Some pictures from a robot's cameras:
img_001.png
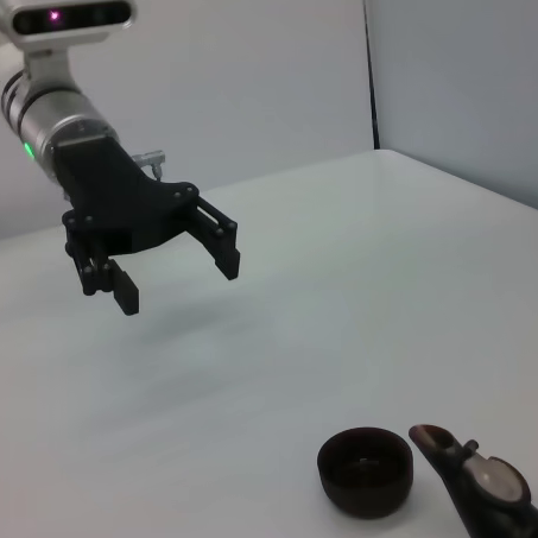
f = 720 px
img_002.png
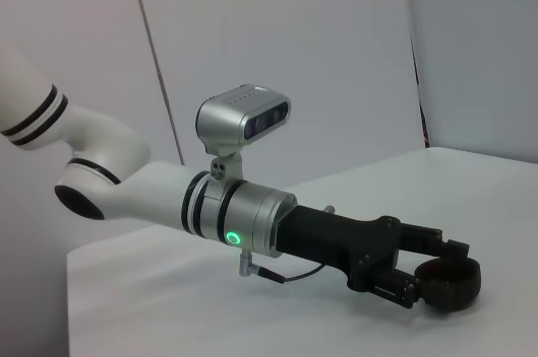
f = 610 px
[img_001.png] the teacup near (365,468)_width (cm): 4.9
